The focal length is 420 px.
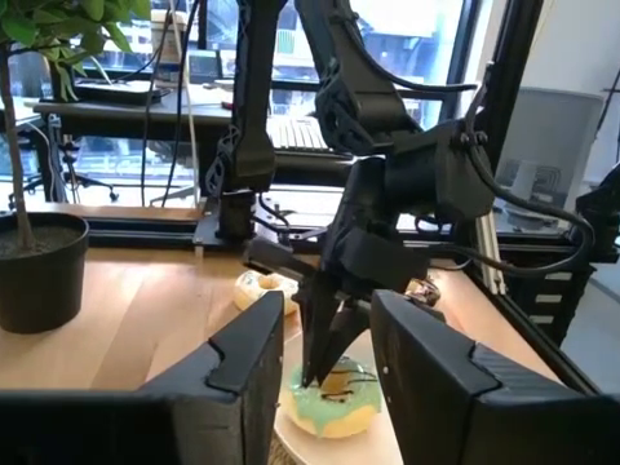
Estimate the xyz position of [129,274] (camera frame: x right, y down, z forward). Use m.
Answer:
(-0.241, 0.056, 0.547)

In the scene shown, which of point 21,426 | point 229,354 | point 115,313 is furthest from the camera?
point 115,313

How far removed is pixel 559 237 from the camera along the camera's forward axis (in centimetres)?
75.9

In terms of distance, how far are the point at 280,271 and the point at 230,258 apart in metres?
0.281

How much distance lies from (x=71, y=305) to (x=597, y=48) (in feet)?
11.819

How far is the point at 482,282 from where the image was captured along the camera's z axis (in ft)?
2.049

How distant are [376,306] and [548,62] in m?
3.465

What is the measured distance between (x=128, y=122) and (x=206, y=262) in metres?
0.446

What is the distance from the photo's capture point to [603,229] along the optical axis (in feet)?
2.297

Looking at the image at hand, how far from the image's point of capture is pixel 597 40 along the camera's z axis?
291.6 cm

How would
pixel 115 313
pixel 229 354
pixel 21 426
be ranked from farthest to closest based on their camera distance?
pixel 115 313 → pixel 229 354 → pixel 21 426

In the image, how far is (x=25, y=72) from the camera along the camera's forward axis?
2.423m

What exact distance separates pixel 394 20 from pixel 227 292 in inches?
131.75

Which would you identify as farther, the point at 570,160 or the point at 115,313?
the point at 570,160

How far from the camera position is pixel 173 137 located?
2.917 feet

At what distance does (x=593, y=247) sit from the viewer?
2.344 feet

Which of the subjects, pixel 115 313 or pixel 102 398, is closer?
pixel 102 398

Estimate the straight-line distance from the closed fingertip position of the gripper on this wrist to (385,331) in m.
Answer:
0.020

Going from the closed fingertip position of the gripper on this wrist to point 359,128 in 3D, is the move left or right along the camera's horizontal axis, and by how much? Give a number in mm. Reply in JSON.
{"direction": "right", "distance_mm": 38}

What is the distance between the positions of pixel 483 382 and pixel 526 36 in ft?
2.029

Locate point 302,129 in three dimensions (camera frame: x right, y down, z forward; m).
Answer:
(-0.020, -0.272, 1.111)

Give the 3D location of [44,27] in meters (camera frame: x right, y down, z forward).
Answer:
(-0.208, -0.160, 0.317)

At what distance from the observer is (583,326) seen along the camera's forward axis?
7.332 ft

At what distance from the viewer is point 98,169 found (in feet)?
8.945

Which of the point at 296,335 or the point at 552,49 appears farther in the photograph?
the point at 552,49

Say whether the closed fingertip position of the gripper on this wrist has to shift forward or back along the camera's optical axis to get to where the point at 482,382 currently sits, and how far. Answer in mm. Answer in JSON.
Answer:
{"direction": "back", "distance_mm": 48}

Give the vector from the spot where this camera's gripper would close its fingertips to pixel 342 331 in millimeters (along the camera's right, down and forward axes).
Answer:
(21, 61, 233)
